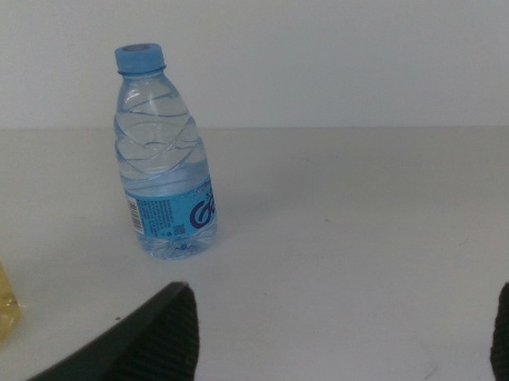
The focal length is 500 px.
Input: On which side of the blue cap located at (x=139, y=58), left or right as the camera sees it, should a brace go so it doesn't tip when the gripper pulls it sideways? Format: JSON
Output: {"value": "right"}
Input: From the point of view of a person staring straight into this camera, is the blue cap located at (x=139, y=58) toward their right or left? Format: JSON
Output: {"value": "right"}
